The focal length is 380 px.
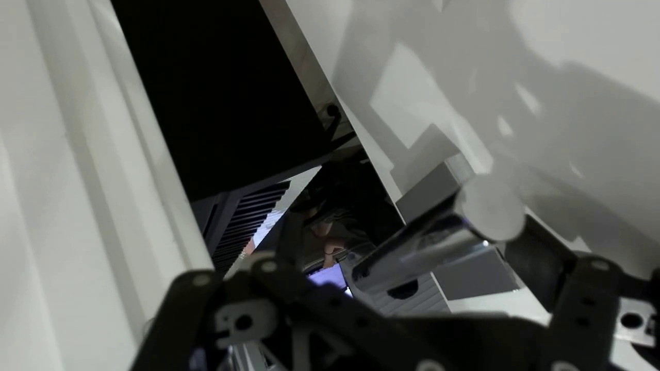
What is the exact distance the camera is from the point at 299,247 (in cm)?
13.1

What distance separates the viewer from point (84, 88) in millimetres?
191

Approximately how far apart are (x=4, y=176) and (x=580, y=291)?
22.5cm

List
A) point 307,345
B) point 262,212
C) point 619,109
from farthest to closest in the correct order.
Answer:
1. point 262,212
2. point 619,109
3. point 307,345

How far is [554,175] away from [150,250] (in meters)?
0.185

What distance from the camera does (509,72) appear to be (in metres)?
0.162

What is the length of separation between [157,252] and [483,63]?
176 millimetres

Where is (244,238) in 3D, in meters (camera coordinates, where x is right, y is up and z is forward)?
(-0.202, -0.116, 0.857)

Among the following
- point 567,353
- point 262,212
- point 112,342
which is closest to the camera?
point 567,353

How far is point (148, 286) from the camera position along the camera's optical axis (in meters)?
0.174

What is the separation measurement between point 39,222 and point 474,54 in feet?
0.684

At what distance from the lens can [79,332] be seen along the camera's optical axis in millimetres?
157

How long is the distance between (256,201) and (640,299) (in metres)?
0.592

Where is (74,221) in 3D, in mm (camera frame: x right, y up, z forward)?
(-115, -15, 169)

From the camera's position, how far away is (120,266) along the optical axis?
171 millimetres

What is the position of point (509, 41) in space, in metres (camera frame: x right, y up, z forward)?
(0.073, 0.060, 0.157)

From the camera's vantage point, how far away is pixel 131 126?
19.3 cm

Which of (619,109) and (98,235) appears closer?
(619,109)

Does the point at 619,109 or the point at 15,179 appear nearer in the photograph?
the point at 619,109

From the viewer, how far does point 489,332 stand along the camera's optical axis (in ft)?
0.296

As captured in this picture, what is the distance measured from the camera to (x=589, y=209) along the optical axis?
15.4cm

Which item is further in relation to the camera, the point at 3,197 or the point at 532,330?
the point at 3,197

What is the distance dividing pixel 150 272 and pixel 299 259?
88mm
